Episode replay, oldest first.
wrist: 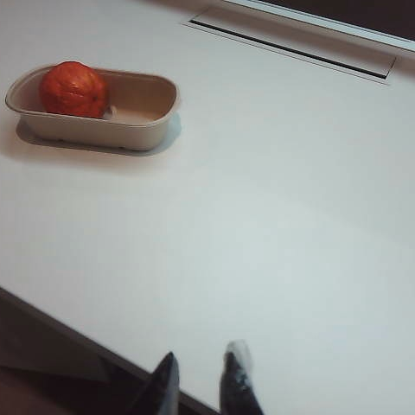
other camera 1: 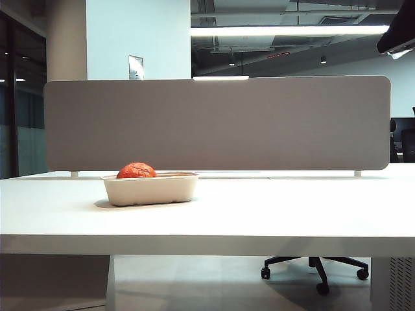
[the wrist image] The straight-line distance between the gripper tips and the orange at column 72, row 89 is 16 in.
